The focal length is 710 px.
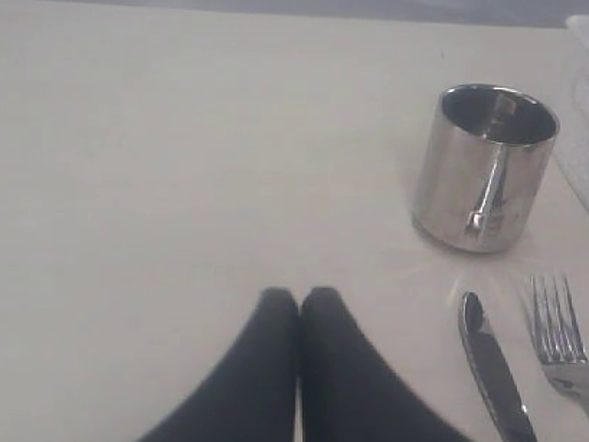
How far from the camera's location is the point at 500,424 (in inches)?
12.82

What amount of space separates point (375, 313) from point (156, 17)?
1.301 feet

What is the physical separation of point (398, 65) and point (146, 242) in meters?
0.311

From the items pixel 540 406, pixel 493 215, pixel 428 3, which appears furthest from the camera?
pixel 428 3

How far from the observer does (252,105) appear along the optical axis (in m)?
0.535

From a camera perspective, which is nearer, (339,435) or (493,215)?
(339,435)

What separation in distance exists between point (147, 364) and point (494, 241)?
8.07 inches

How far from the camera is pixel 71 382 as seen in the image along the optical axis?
331 mm

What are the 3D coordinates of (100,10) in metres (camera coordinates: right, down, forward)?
(-0.180, -0.195, 0.648)

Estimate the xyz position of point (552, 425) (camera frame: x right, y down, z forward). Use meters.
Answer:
(0.117, 0.092, 0.331)

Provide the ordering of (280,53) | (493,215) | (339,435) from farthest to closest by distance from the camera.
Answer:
(280,53) → (493,215) → (339,435)

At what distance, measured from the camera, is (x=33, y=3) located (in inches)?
25.54

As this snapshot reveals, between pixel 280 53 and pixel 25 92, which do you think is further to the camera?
pixel 280 53

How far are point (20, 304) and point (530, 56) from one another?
50.4 centimetres

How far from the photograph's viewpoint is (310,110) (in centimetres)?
53.7

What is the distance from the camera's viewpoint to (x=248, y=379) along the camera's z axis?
8.7 cm

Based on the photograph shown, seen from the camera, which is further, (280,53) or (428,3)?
(428,3)

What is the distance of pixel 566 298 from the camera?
1.296ft

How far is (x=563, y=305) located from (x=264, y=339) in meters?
0.331

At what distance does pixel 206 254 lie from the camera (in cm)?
40.1

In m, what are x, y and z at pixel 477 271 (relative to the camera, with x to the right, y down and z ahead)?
(0.105, 0.029, 0.409)

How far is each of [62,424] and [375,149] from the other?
0.279 m

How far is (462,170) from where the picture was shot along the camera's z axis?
1.264 feet
